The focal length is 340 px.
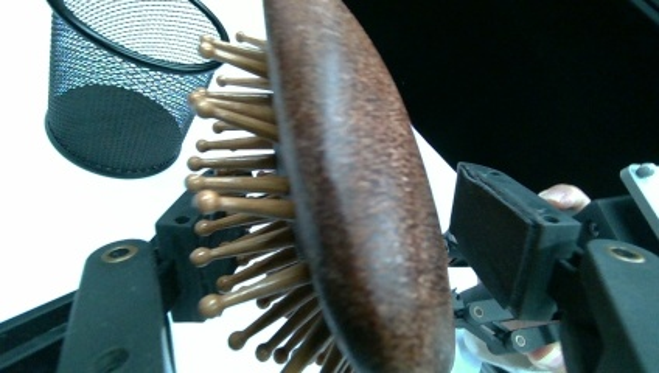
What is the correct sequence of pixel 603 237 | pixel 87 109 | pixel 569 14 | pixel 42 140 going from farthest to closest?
pixel 569 14, pixel 42 140, pixel 87 109, pixel 603 237

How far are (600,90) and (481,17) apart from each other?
0.34 meters

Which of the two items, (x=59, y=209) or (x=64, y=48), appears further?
(x=59, y=209)

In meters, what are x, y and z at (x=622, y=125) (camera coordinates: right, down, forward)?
(0.716, -0.151, 0.817)

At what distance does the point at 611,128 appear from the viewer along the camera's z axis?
0.82 m

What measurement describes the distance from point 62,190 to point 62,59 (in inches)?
2.99

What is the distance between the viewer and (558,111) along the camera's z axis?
812mm

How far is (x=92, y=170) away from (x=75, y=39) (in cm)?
8.8

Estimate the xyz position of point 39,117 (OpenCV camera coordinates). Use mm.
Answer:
(-187, -45, 216)

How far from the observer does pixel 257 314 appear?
222 millimetres

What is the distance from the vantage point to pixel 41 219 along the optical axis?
0.601ft

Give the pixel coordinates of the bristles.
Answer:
(232, 202)

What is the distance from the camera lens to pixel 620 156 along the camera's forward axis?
32.18 inches

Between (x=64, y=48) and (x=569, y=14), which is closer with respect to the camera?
(x=64, y=48)

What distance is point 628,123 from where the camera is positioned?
81.8cm

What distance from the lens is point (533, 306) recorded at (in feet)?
0.25

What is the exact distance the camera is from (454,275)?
1.231 feet

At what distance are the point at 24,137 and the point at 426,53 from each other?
0.80 m
